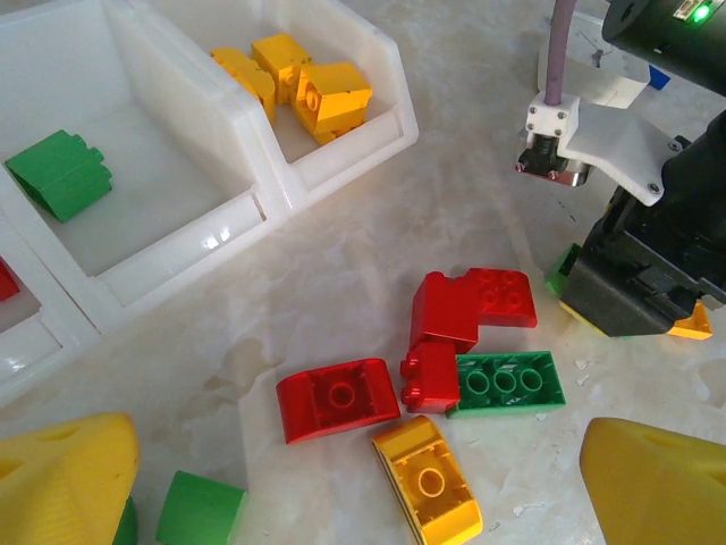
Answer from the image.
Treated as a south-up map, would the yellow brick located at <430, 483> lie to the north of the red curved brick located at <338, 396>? Yes
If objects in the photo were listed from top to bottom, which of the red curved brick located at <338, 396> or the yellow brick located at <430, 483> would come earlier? The red curved brick
